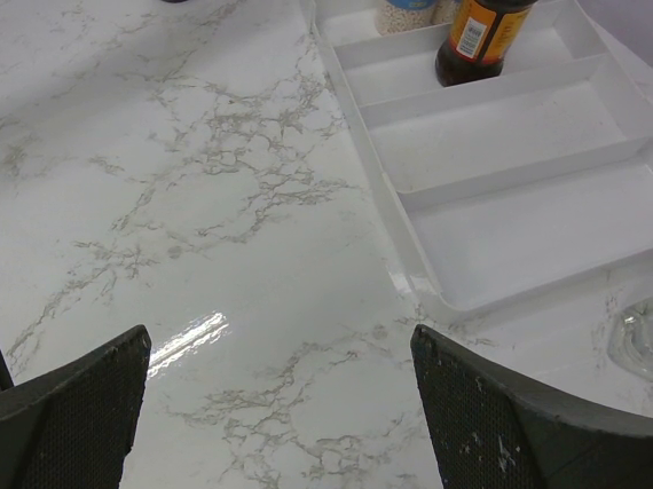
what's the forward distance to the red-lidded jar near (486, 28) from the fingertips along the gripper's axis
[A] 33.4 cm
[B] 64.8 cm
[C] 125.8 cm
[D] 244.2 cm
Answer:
[A]
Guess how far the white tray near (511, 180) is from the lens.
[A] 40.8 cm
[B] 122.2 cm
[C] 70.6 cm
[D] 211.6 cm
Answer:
[A]
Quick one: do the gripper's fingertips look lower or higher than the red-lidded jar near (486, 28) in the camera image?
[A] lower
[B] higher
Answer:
[A]
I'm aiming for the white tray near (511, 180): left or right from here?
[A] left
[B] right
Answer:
[B]
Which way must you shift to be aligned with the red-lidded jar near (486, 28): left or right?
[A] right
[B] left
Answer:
[A]
